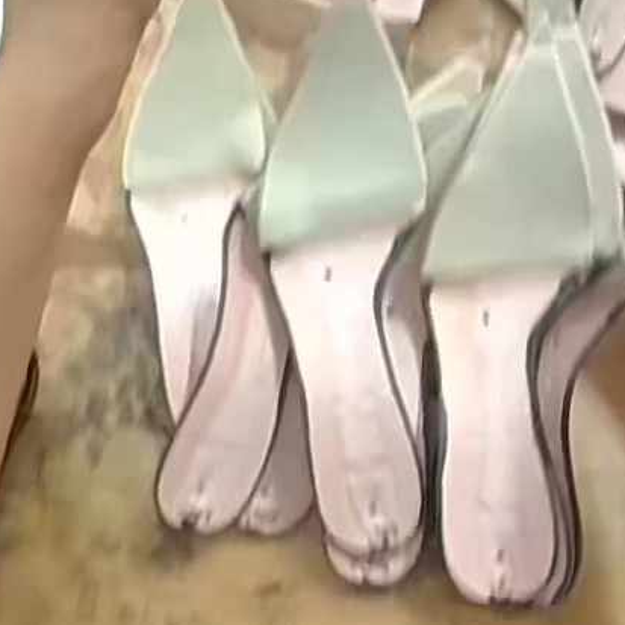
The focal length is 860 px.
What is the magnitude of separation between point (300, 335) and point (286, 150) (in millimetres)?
82

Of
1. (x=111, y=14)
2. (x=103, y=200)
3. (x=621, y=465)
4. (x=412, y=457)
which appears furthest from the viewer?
(x=103, y=200)

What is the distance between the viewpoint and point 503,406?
1.233 ft

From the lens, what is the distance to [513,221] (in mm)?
382

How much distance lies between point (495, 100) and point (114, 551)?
0.274 metres

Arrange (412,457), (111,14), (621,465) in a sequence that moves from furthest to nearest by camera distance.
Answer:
(621,465), (412,457), (111,14)

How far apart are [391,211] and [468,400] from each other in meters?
0.093

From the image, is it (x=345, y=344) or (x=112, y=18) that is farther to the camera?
(x=345, y=344)

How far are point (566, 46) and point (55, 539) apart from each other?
330mm

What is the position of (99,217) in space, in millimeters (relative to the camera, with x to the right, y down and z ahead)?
(-121, -54, 494)

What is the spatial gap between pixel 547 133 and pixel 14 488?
30.6 centimetres

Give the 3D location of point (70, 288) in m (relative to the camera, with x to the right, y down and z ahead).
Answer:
(-0.133, -0.013, 0.477)

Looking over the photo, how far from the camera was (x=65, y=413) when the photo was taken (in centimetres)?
44.6

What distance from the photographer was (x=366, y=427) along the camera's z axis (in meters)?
0.383

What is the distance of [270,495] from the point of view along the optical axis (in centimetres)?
41.0

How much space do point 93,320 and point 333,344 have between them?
0.500ft

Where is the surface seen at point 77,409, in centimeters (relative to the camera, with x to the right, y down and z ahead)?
(-12.1, 5.0, 44.6)

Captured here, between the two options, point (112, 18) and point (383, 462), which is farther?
point (383, 462)

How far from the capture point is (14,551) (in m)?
0.417

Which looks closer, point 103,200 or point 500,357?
point 500,357

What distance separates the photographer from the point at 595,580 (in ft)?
1.330

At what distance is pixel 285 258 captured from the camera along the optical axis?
0.404m

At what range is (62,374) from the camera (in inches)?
17.91
